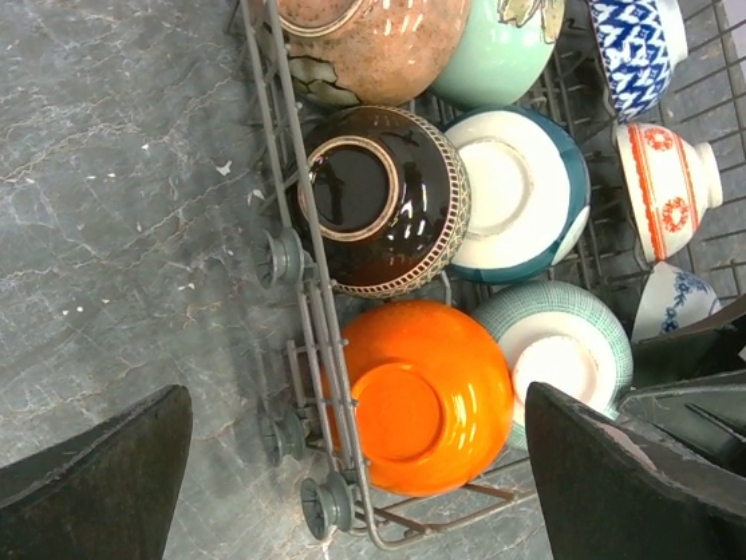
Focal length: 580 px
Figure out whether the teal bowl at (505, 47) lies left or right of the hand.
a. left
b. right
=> b.
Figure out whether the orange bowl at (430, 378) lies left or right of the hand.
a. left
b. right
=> b.
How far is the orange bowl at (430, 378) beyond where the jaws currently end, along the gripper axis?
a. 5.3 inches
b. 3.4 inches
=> b.
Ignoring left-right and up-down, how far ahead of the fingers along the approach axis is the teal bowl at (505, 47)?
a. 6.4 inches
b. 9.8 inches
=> b.
